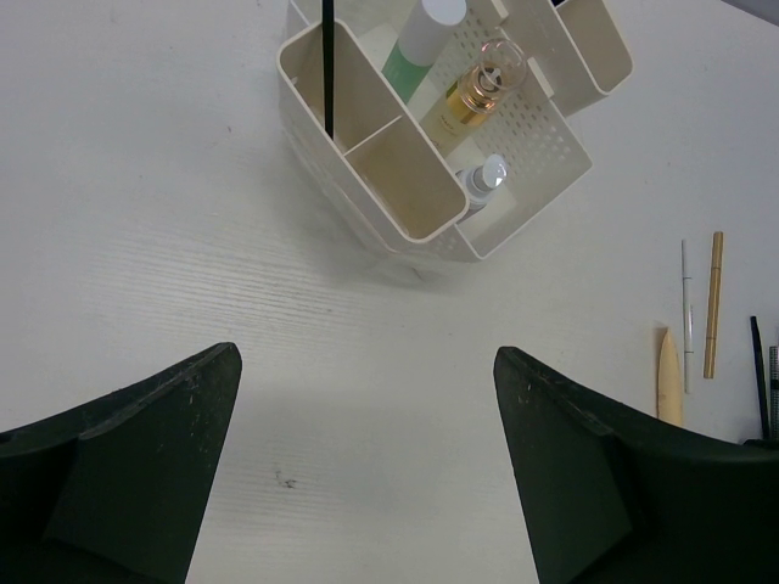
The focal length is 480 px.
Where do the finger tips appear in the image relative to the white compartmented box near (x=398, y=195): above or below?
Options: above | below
below
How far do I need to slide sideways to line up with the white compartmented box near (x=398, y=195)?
right: 1.4 centimetres
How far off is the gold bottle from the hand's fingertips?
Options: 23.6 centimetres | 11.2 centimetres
23.6 centimetres
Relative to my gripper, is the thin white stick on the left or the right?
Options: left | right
right
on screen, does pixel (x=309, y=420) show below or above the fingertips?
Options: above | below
below
